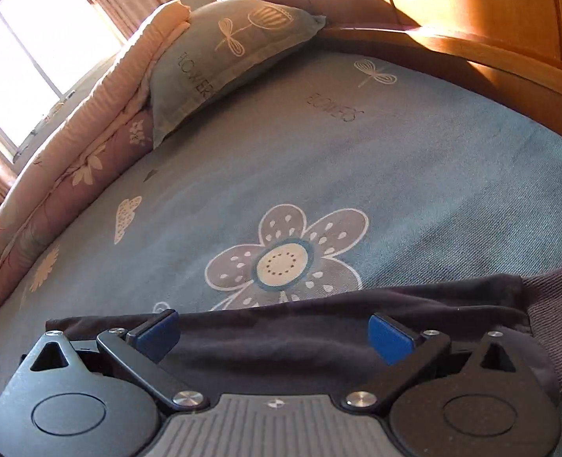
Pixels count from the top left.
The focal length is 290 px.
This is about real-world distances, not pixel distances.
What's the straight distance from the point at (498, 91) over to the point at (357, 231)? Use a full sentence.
The distance of the point at (498, 91) from the point at (357, 231) is about 25.3 centimetres.
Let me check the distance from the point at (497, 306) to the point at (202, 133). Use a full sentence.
The segment joining the point at (497, 306) and the point at (202, 133) has a length of 56.3 centimetres.
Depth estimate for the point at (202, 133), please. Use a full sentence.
By my estimate, the point at (202, 133) is 55.6 centimetres from the camera.
